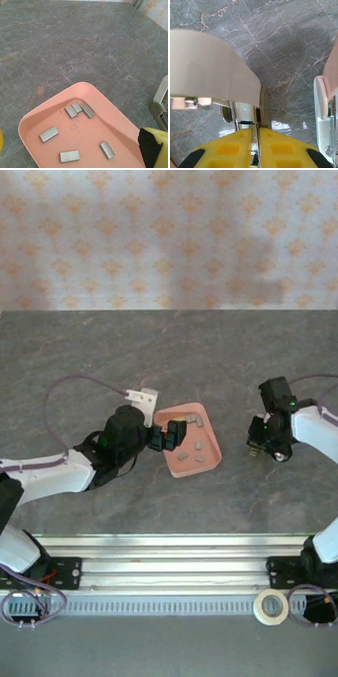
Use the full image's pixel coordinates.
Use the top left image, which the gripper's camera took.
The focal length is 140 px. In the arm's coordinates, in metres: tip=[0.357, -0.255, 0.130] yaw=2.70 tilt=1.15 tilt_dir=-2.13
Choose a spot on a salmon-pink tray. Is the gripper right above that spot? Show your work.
Salmon-pink tray: pixel (45, 115)
Spot straight below the gripper: (48, 164)
Error right in the image ≈ -0.012 m
Error up in the image ≈ 0.062 m
Image right, in the arm's axes = (cos(yaw), sin(yaw)) = (cos(2.70), sin(2.70)) = (-0.904, 0.427)
Image up, in the arm's axes = (-sin(yaw), cos(yaw)) = (-0.427, -0.904)
Move = error right × image right + error up × image up = -0.012 × (-0.904, 0.427) + 0.062 × (-0.427, -0.904) = (-0.016, -0.061) m
Goal = tip + move = (0.357, -0.255) + (-0.016, -0.061) = (0.341, -0.316) m
Length of the move = √((-0.016)² + (-0.061)²) = 0.063 m
Lined up (within 0.02 m)? 0.063 ≥ 0.02, so no
